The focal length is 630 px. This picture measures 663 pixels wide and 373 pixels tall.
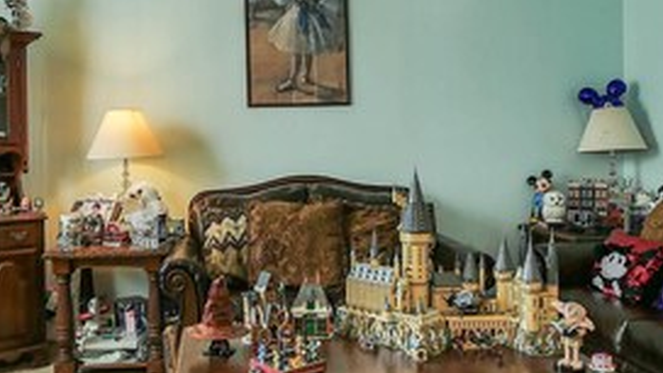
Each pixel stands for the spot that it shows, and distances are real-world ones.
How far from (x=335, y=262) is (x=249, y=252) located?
45 centimetres

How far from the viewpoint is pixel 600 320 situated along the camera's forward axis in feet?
9.48

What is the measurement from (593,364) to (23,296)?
2.69m

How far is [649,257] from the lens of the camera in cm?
302

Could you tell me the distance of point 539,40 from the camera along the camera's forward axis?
417 cm

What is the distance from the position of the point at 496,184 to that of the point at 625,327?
62.6 inches

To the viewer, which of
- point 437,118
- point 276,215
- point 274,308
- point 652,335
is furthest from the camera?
point 437,118

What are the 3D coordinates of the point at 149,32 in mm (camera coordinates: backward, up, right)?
(-3695, 938, -1119)

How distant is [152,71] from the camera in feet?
12.2

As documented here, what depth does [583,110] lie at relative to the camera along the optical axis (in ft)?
13.9

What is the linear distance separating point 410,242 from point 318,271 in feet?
4.34

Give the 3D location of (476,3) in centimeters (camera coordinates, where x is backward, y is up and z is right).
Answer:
(-409, 117, 90)

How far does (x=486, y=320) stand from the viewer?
2043 millimetres

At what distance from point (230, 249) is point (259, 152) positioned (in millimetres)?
754

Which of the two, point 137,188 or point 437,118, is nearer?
point 137,188

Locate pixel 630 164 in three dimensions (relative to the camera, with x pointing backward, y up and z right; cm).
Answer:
(-424, 15, 188)

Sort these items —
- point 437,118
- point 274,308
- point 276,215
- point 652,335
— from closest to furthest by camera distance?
point 274,308
point 652,335
point 276,215
point 437,118

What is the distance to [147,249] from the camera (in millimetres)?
3158

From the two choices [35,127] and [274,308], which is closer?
[274,308]

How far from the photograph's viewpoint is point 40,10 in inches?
140

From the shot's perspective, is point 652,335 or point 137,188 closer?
point 652,335

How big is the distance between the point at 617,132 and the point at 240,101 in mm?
2236

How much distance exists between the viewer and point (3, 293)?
10.2ft
